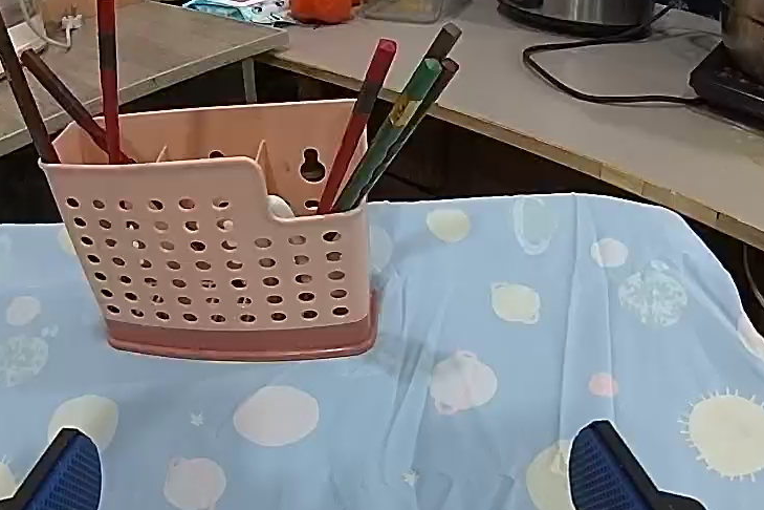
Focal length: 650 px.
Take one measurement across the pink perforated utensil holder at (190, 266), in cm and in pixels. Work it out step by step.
Physical size ≈ 16.1 cm
Edges: (200, 108), (218, 359)
Size in pixels = sqrt((218 - 200)^2 + (359 - 108)^2) = 252 px
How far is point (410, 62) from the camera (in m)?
0.767
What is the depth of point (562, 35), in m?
0.852
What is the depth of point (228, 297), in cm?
39.1
